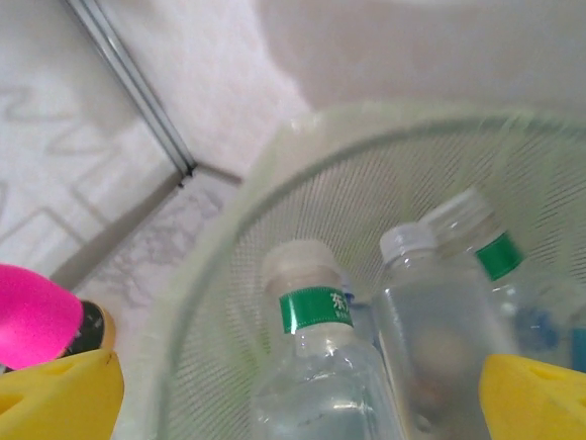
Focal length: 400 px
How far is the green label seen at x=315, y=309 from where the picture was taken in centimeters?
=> It's 18.1 centimetres away.
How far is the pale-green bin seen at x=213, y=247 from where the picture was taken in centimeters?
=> It's 19.4 centimetres away.
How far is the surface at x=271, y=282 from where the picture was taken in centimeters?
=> It's 19.9 centimetres away.
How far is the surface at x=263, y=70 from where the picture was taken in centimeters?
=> It's 43.7 centimetres away.
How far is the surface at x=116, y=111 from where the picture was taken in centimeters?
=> It's 66.2 centimetres away.
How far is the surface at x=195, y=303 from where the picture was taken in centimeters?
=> It's 18.7 centimetres away.
